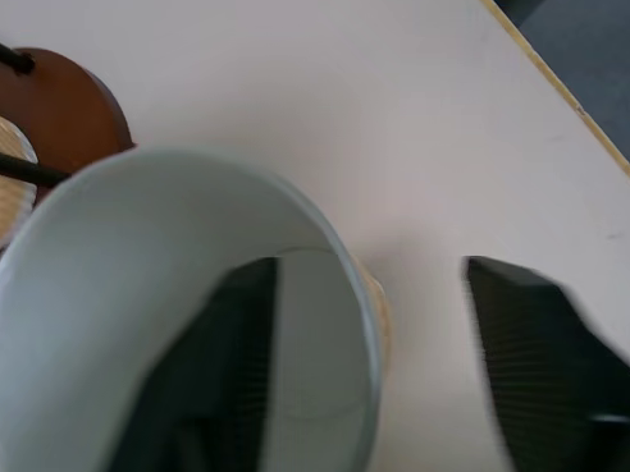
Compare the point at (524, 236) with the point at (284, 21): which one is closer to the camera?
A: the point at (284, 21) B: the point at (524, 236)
B
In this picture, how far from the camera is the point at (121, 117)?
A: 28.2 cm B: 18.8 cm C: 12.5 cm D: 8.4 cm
B
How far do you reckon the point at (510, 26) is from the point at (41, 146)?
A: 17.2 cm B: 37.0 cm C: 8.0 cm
A
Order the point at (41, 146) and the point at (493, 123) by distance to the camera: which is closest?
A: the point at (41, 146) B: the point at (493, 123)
B
